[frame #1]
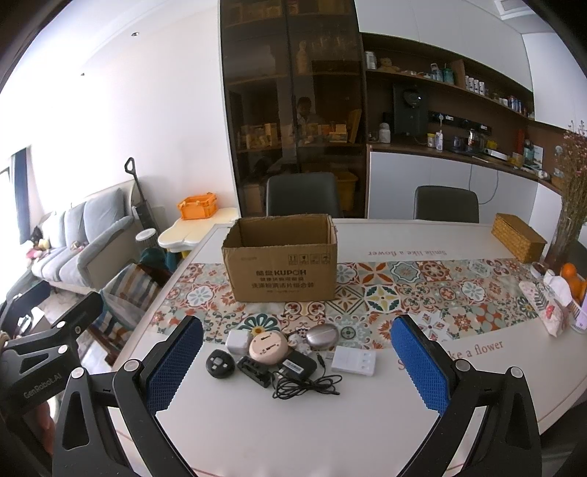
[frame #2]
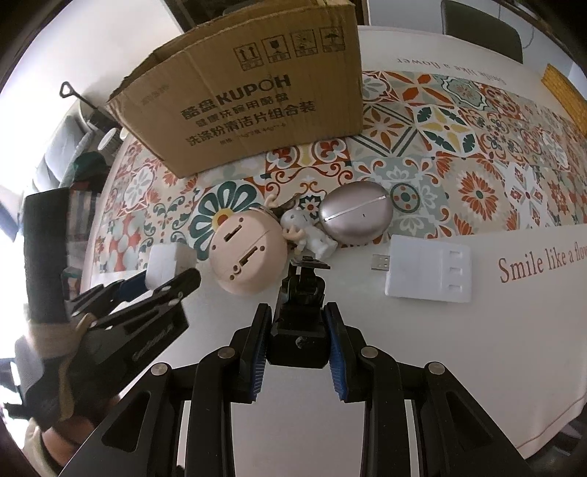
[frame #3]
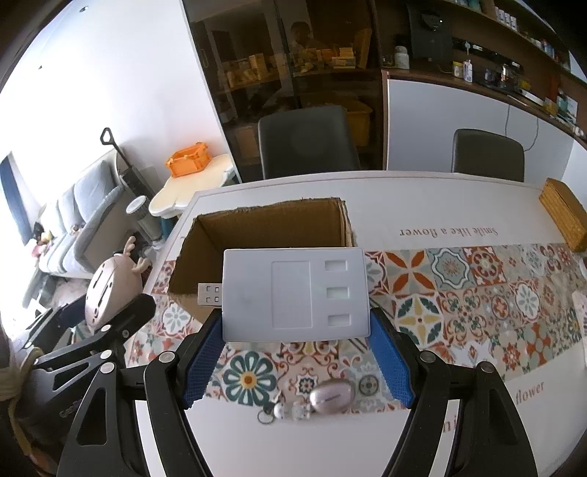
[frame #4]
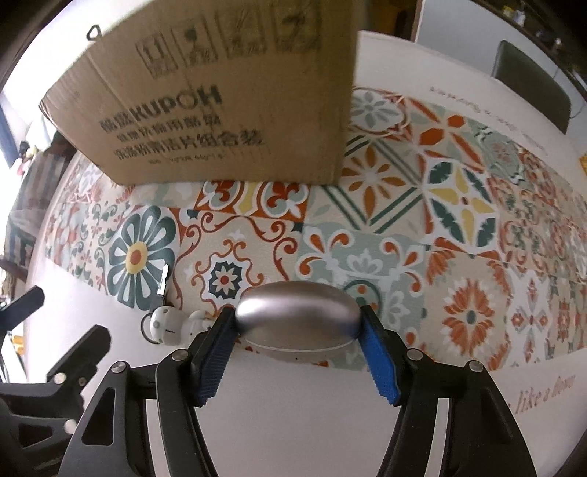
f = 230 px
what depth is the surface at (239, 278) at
149 mm
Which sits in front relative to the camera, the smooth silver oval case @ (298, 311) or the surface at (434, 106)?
the smooth silver oval case @ (298, 311)
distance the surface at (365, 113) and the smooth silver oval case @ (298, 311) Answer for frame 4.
207 mm
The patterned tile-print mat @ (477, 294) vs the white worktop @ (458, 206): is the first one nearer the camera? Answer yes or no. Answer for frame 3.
yes
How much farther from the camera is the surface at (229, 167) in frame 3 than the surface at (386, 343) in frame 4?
1243 mm
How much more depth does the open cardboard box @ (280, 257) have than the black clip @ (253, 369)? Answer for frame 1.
110 mm
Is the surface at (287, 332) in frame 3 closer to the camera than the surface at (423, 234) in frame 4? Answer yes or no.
yes
